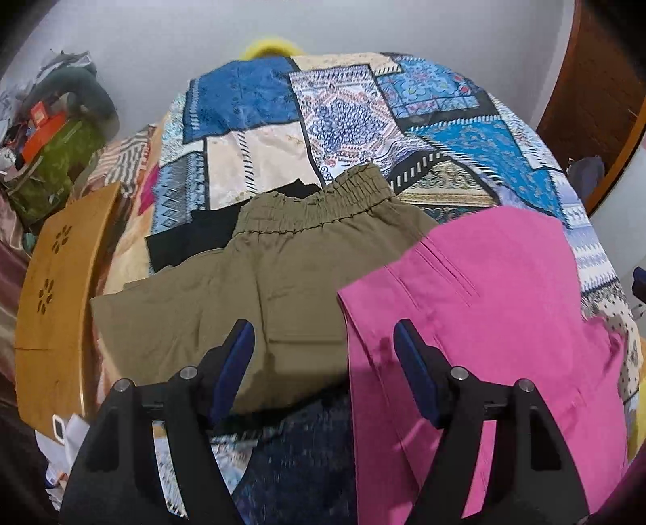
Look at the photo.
- Find the patterned bedspread and give the pixel.
- (343, 117)
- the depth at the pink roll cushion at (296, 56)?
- Not in the image.
